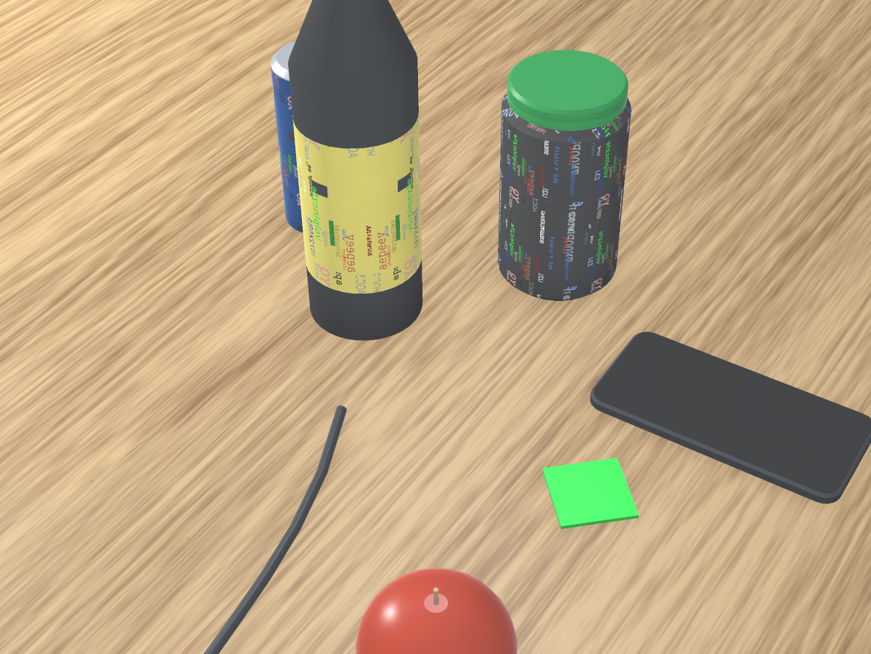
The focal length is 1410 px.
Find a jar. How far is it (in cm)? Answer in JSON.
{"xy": [562, 174], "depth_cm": 87.2}
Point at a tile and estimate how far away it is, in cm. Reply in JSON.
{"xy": [589, 493], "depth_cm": 81.4}
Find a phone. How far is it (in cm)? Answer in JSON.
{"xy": [735, 416], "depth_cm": 85.2}
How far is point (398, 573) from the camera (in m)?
0.775
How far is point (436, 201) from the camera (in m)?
1.033
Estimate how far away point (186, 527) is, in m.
0.801
